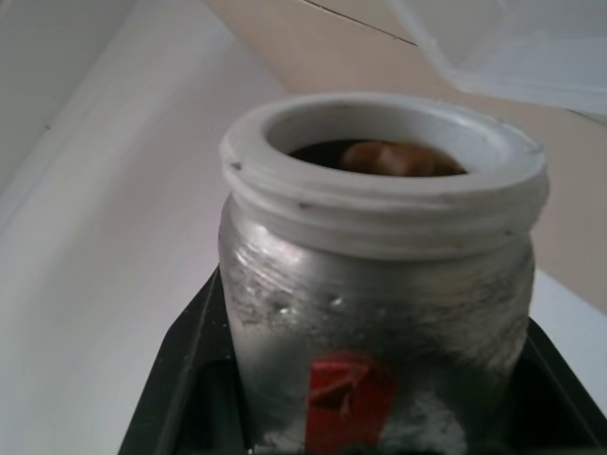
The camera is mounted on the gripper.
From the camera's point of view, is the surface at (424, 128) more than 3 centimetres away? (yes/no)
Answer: Yes
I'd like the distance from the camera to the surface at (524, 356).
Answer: 6.5 centimetres, roughly.
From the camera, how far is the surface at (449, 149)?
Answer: About 6.3 centimetres from the camera.
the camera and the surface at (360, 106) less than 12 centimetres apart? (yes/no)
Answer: Yes
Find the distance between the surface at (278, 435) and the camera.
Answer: Around 6.0 centimetres.
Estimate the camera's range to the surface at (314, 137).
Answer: Roughly 6.5 centimetres.
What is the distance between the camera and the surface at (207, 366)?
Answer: 5.8 centimetres from the camera.
